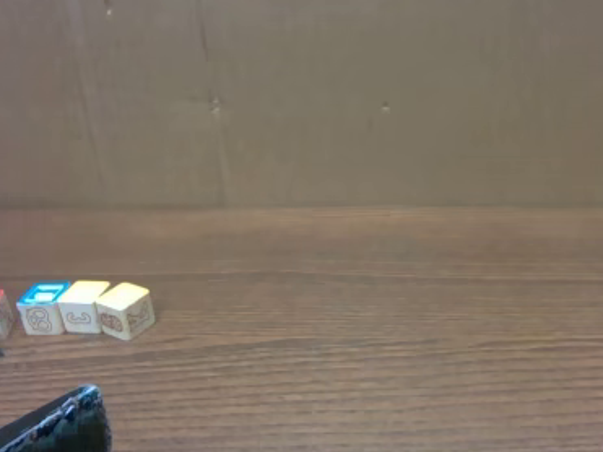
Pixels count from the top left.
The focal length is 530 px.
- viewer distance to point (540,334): 39 cm
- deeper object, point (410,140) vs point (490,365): point (410,140)
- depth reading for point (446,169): 59 cm
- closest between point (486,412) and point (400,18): point (486,412)
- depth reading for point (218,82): 59 cm
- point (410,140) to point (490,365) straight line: 29 cm
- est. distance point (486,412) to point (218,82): 43 cm
